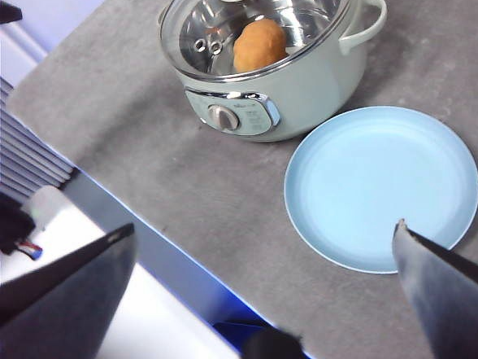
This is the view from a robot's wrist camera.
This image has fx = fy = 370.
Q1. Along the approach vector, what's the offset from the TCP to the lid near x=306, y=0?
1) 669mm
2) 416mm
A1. 2) 416mm

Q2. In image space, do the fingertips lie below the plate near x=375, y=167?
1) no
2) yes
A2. 2) yes

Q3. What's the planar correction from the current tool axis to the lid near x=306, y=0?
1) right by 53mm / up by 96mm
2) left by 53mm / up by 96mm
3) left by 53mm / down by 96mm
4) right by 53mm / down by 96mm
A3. 1) right by 53mm / up by 96mm

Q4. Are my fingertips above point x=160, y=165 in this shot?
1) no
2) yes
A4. 1) no

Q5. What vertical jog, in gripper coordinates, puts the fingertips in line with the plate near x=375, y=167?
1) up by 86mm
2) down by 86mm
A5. 2) down by 86mm

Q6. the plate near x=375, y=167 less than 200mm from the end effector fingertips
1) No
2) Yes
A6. 1) No

